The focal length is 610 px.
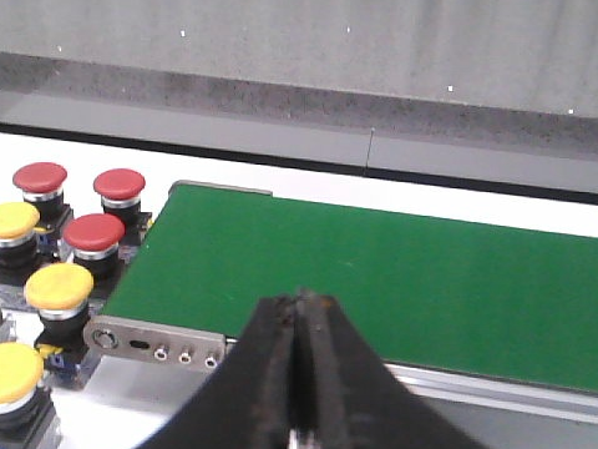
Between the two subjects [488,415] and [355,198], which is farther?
[355,198]

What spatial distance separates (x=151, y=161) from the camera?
62.2 centimetres

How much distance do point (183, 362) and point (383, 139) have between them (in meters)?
0.342

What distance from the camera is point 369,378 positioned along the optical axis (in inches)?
3.45

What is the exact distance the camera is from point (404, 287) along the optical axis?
0.388 meters

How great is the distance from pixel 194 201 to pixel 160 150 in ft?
0.728

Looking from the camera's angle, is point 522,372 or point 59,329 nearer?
point 522,372

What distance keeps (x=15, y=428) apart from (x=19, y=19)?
51.1 centimetres

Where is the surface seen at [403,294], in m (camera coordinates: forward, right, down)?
(0.383, 0.065, 0.044)

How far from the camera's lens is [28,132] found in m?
0.662

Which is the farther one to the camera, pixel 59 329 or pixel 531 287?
pixel 531 287

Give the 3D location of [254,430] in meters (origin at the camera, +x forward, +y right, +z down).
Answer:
(0.073, -0.005, 0.024)

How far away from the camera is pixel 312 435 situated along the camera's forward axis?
3.86 inches

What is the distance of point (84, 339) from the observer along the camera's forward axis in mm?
353

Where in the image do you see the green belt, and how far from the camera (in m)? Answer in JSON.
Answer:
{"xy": [452, 287], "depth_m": 0.392}

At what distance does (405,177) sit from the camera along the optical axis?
0.635 metres

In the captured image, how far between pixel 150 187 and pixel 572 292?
37.6 cm

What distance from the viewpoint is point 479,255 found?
42.1 centimetres
